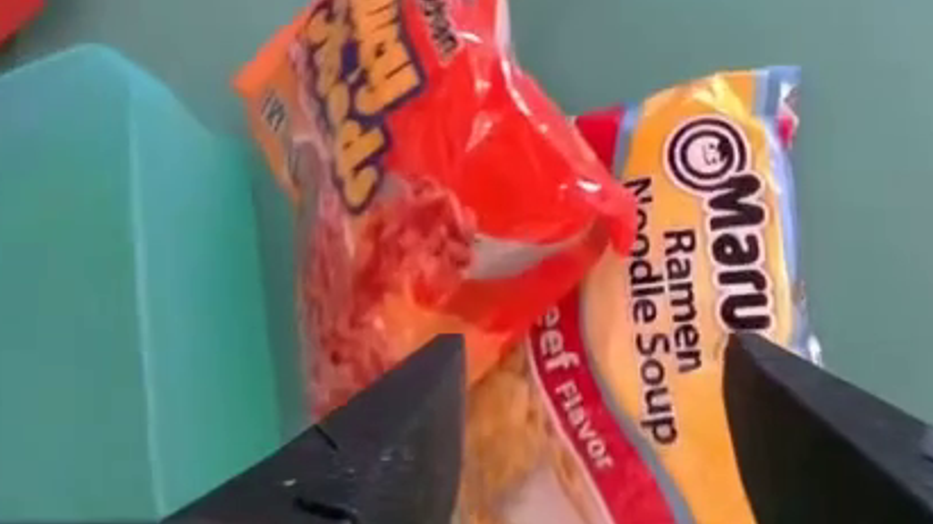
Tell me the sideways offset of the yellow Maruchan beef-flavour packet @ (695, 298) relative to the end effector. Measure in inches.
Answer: About 1 in right.
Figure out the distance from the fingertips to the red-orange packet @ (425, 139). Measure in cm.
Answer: About 9 cm from the red-orange packet @ (425, 139).
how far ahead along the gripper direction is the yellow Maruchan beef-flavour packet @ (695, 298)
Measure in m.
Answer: Around 0.07 m forward.
